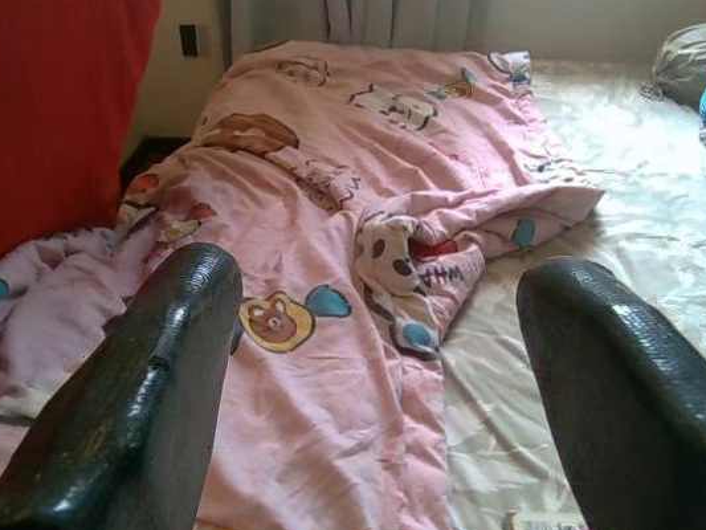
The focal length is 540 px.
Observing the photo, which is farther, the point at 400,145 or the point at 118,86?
the point at 400,145

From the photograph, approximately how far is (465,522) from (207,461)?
15.83 inches

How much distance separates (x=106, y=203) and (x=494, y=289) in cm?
52.8

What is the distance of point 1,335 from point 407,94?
884mm

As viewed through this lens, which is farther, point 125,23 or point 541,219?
point 541,219

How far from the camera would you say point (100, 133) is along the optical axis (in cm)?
60.3

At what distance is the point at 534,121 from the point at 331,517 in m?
0.91

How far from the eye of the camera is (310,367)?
1.563 ft

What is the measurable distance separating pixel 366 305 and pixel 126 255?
1.060 ft

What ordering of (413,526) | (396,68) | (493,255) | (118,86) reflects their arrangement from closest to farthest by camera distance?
(413,526)
(118,86)
(493,255)
(396,68)

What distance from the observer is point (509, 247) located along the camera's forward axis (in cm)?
70.9

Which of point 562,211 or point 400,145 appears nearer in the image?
point 562,211

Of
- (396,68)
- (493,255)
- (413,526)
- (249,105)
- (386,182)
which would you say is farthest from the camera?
(396,68)

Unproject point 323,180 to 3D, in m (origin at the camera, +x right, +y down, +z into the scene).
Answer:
(-0.044, -0.123, 0.775)

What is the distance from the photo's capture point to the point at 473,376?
549 millimetres

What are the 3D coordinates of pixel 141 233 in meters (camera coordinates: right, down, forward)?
(-0.287, -0.042, 0.713)

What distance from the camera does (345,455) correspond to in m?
0.42

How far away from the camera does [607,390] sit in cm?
7.3

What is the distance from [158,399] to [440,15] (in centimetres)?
152.8

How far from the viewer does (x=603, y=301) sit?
7.9 cm

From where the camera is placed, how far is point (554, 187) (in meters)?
0.72

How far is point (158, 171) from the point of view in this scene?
910mm

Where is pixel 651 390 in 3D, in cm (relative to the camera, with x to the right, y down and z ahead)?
(3.5, 1.5, 6.4)
